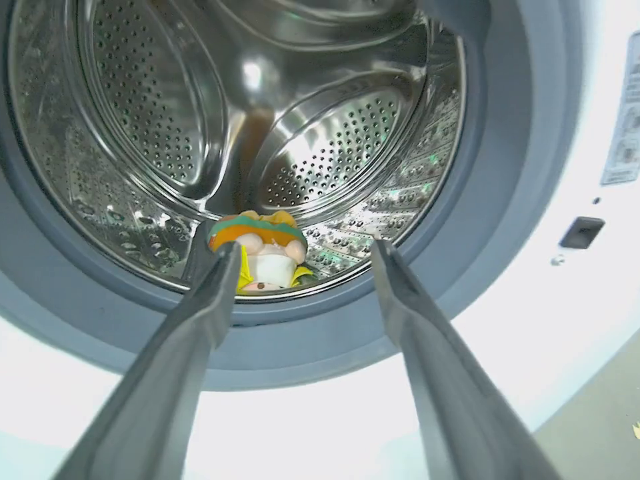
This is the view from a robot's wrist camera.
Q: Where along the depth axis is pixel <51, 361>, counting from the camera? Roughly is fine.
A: 0.22 m
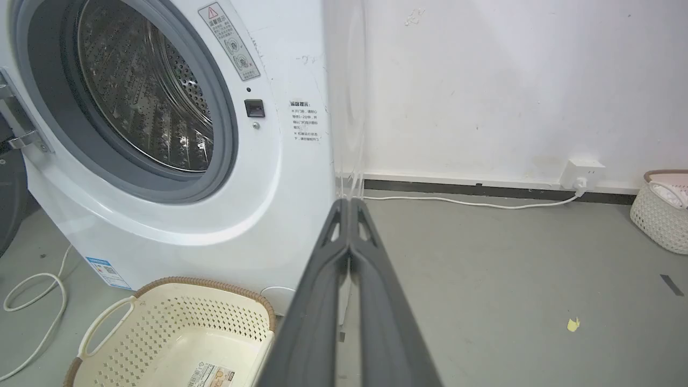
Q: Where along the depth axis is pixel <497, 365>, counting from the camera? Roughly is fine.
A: 0.50 m
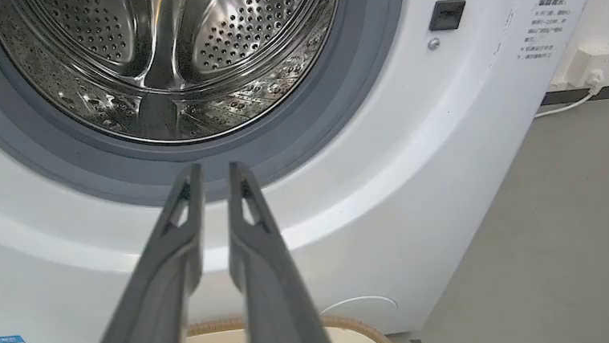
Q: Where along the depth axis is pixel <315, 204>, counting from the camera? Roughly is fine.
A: 0.41 m
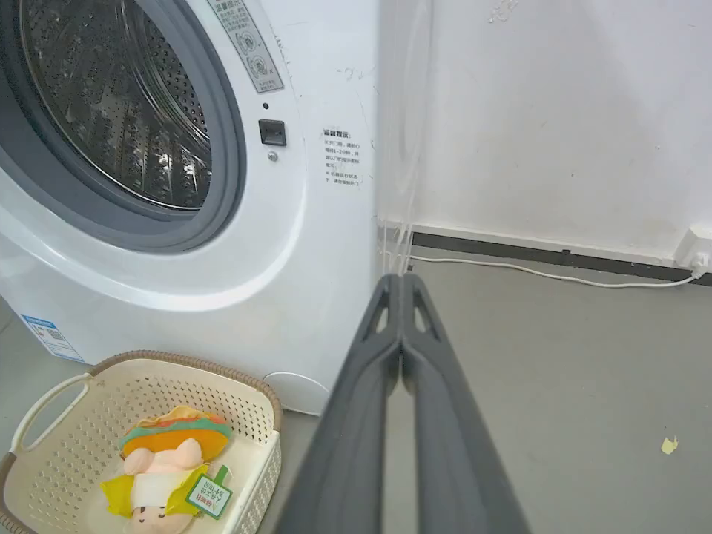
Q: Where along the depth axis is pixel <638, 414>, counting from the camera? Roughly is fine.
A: 0.60 m
